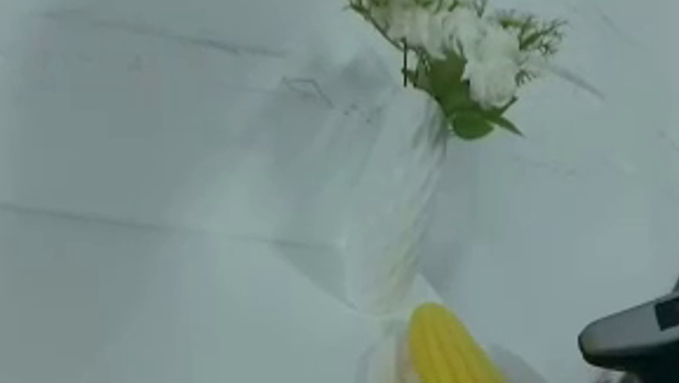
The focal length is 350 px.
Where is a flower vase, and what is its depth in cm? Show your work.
Pixel: (393, 205)
Opposite edges: (355, 192), (431, 210)
Apparent span = √((431 − 355)² + (210 − 192)²) = 78 px
Actual span ≈ 7.1 cm
Depth = focal length × actual span / apparent span = 350 × 7.1 / 78 = 31.9 cm
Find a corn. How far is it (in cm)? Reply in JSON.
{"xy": [449, 358], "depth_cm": 23.2}
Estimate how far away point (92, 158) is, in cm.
31.7
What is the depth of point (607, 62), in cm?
51.8
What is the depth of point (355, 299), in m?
0.346
